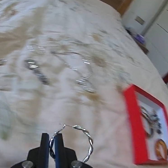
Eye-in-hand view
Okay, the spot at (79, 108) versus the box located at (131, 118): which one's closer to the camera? The spot at (79, 108)
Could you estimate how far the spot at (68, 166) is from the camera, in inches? 3.0 inches
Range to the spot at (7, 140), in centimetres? 15.5 centimetres
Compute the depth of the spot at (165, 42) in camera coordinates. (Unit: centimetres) 160.7 centimetres
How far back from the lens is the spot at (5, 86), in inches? 8.4 inches
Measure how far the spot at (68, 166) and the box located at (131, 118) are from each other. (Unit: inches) 11.0 inches
